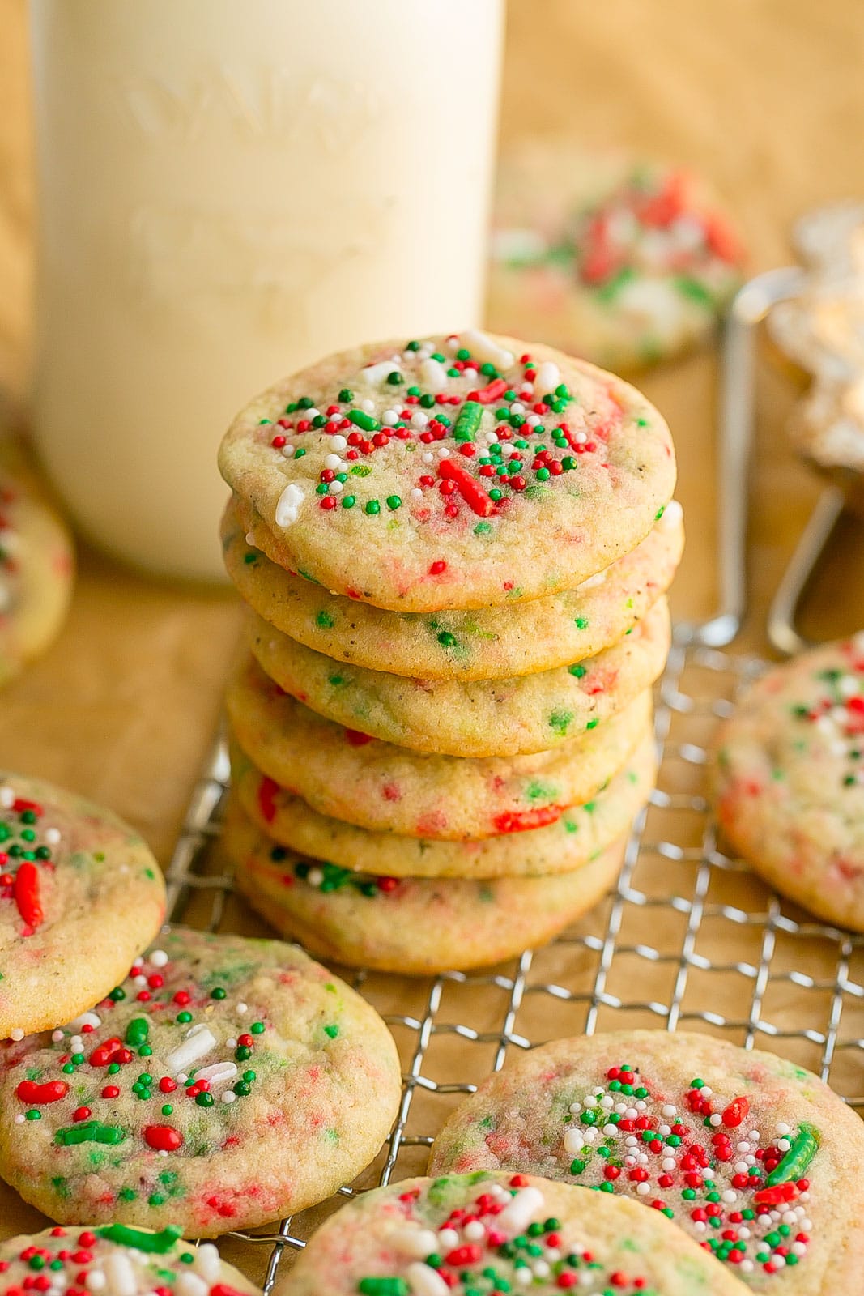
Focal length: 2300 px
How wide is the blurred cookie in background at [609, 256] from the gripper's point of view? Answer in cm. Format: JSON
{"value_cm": 6.1}
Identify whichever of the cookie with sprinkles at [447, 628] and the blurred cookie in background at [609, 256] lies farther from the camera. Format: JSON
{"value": "blurred cookie in background"}
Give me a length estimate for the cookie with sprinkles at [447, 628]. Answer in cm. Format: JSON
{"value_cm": 6.1}
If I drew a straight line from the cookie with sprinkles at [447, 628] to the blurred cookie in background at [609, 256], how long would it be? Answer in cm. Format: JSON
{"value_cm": 23.3}
